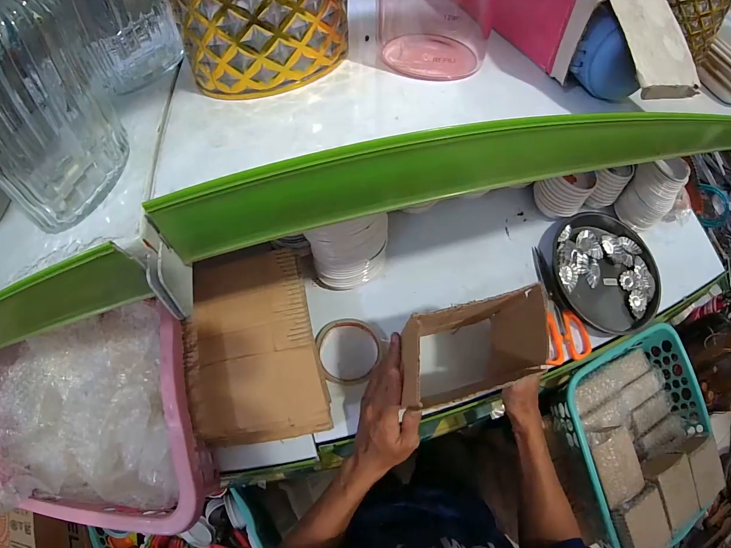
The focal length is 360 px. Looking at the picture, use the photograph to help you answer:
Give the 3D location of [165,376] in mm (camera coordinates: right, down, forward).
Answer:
(-202, 104, 313)

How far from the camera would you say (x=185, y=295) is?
0.533 feet

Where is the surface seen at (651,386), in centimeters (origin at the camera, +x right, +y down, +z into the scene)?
(58.7, 24.5, 54.7)

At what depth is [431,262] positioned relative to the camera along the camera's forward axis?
1.736ft

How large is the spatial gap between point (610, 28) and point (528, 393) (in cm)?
37.1

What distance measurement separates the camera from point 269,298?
1.367ft

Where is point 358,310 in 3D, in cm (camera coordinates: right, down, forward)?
(-0.9, 5.0, 49.6)

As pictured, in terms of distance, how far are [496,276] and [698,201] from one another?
3.457 feet

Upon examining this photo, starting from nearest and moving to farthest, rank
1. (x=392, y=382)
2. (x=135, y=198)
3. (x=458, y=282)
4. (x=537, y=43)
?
(x=135, y=198) < (x=537, y=43) < (x=392, y=382) < (x=458, y=282)

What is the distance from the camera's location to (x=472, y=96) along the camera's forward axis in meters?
0.165

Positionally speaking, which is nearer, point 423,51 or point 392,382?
point 423,51

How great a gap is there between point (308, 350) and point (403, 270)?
202 mm

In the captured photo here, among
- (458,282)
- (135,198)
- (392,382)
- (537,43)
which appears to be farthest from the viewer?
(458,282)

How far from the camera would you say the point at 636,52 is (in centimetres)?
11.3

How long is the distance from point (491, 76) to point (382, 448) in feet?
1.180

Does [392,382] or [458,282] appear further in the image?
[458,282]

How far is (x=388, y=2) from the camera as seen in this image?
8.89 inches

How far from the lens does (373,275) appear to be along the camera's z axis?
514mm

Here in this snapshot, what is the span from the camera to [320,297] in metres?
0.504

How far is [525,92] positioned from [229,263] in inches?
15.87

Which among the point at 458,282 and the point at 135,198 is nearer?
the point at 135,198

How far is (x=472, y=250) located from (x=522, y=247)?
8.3 cm

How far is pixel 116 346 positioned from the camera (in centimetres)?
38.0
